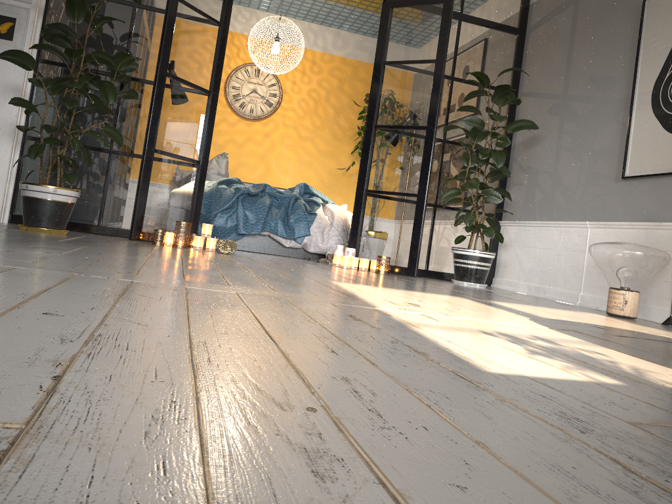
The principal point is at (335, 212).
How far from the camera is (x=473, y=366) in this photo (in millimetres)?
1145

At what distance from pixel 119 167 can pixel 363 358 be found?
12.5 ft

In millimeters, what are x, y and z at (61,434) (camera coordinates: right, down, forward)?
(-246, 200, 521)

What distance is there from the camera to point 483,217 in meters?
4.81

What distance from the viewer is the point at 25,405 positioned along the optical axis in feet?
1.90

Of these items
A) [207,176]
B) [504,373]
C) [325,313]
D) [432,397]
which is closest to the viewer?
[432,397]

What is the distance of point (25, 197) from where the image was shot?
11.8ft

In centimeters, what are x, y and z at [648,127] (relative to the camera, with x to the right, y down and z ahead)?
(200, -54, 372)

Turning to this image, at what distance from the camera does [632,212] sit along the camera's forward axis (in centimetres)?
378

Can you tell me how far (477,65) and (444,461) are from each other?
16.6 feet

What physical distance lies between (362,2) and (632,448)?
6.56 meters

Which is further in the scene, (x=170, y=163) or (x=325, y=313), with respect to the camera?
(x=170, y=163)

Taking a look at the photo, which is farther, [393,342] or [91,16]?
[91,16]

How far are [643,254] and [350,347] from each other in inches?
104

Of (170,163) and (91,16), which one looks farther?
(170,163)

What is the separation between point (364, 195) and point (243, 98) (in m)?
3.05

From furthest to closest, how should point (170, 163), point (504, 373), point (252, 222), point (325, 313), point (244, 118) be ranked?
point (244, 118), point (252, 222), point (170, 163), point (325, 313), point (504, 373)

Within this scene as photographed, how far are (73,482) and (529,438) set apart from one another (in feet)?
1.72

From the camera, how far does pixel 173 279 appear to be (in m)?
1.96

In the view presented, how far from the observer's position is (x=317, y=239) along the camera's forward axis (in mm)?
5183

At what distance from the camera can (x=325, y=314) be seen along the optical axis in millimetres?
1623

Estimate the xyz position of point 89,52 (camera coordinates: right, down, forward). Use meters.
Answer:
(-1.86, -1.21, 4.38)

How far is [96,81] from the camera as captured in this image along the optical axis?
395 centimetres
